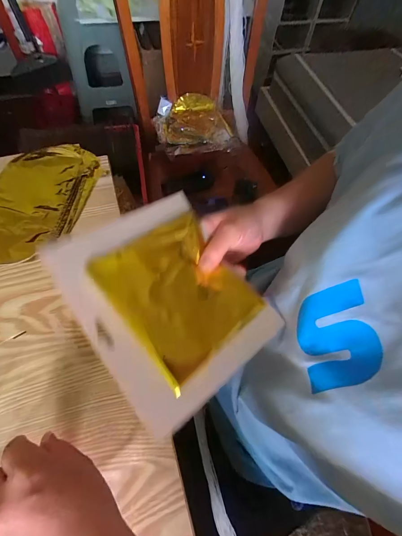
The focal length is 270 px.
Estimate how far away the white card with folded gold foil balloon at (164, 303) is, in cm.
25.9
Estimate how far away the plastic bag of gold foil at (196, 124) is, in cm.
88.1
